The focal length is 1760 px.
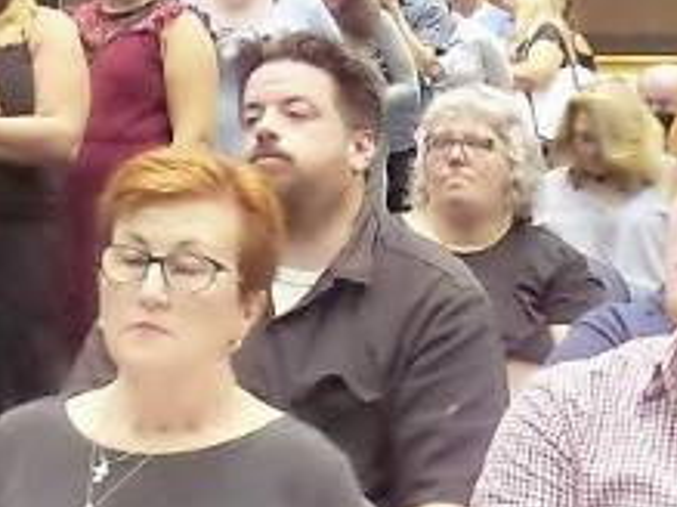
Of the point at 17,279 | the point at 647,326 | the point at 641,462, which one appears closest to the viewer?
the point at 641,462

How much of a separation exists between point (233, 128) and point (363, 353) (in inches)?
43.7

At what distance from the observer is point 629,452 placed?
1.50 meters

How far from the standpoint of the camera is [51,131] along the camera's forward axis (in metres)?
2.63

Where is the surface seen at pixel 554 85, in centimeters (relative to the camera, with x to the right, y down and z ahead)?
(73, -57, 606)

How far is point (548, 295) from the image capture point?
2.95 meters

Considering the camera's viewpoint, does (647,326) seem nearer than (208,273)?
No

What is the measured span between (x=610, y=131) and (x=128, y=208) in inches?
87.5

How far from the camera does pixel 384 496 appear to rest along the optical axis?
2063 millimetres

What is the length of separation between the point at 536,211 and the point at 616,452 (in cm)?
187

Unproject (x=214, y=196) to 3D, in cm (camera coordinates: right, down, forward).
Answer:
(-12, -5, 168)

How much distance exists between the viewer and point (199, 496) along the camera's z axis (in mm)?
1588

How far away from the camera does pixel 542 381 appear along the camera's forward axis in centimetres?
157

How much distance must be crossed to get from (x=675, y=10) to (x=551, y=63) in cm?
354

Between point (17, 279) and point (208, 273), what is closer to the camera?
point (208, 273)

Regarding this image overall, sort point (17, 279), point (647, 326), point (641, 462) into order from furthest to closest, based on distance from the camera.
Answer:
1. point (17, 279)
2. point (647, 326)
3. point (641, 462)

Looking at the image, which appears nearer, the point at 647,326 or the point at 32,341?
the point at 647,326

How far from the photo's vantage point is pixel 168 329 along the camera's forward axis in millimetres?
1623

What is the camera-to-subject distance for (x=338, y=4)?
403 cm

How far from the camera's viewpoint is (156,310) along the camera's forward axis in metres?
1.62

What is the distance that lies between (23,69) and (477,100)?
30.8 inches

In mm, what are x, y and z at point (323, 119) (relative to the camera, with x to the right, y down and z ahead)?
(-20, -166, 2177)

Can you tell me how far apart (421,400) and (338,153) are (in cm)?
34
